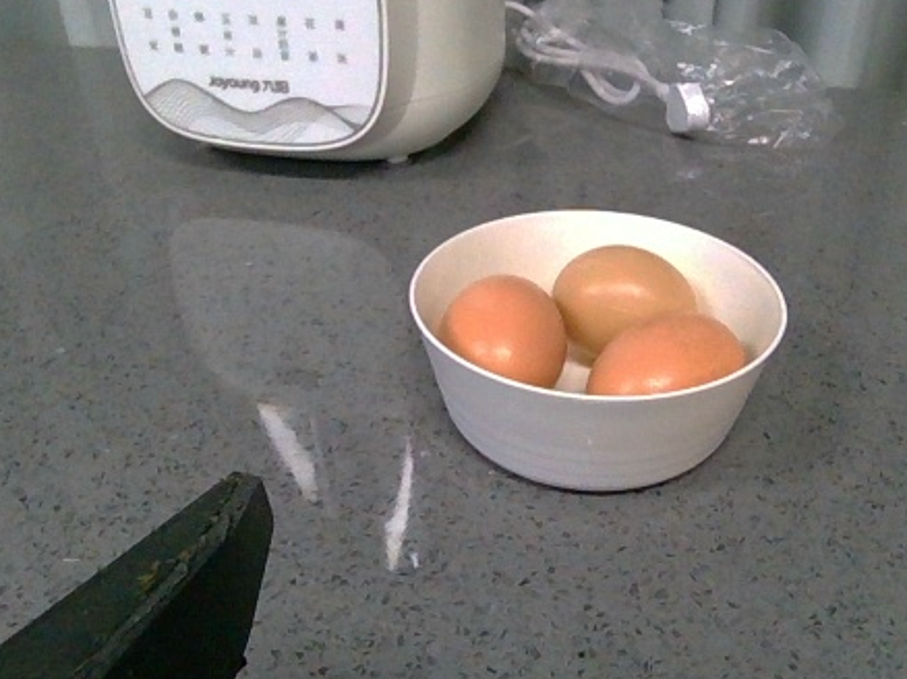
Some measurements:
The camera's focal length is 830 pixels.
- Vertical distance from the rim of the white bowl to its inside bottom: 0.045 meters
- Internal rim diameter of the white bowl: 0.110 meters
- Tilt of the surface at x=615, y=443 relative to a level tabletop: 76°
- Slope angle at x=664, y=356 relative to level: 14°
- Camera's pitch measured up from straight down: 57°
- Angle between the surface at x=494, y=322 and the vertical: 73°
